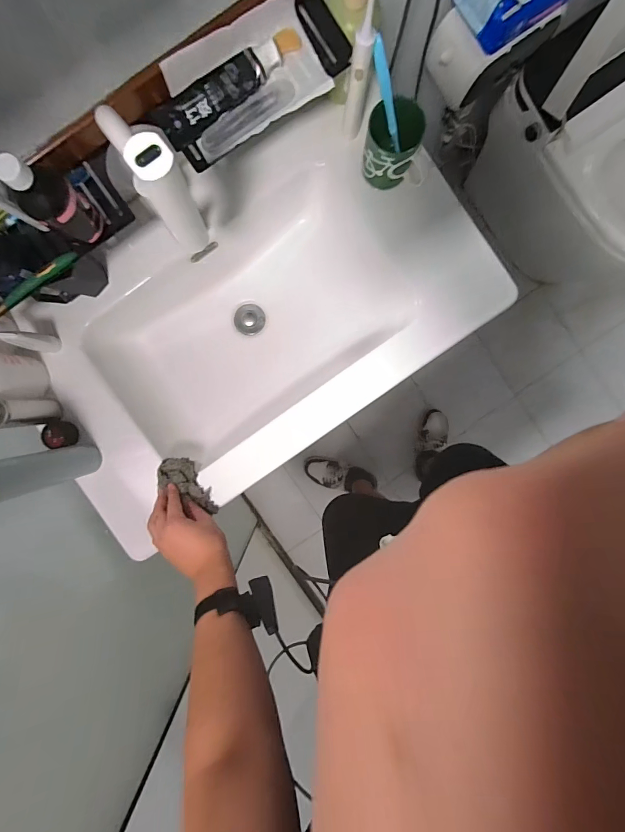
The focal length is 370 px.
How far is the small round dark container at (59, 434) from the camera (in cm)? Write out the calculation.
Edge pixels: (40, 434), (79, 434)
Physical size ≈ 6.5 cm
Apparent size = 79 − 40 = 39 px
Distance from the camera = focal length × physical size / apparent size = 370 × 6.5 / 39 = 61.7 cm
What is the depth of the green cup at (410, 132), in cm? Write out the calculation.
Edge pixels: (402, 96), (384, 190)
Physical size ≈ 14.7 cm
Apparent size = √((402 − 384)² + (190 − 96)²) = 96 px
Distance from the camera = focal length × physical size / apparent size = 370 × 14.7 / 96 = 56.7 cm
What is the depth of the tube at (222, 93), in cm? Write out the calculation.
Edge pixels: (165, 134), (277, 52)
Physical size ≈ 17.7 cm
Apparent size = √((277 − 165)² + (134 − 52)²) = 139 px
Distance from the camera = focal length × physical size / apparent size = 370 × 17.7 / 139 = 47.1 cm
